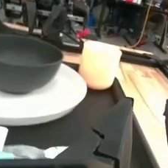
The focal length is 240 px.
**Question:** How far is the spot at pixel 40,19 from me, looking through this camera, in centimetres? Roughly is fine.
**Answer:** Around 59 centimetres

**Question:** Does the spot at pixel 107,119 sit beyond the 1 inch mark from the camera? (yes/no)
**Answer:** Yes

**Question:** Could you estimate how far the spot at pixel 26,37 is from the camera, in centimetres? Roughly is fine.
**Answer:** Around 53 centimetres

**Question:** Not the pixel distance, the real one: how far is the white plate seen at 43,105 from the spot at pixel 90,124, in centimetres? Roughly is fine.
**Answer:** Around 9 centimetres

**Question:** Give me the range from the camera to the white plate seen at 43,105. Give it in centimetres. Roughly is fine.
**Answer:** Around 45 centimetres

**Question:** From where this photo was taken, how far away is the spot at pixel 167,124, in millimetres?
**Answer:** Around 96 millimetres

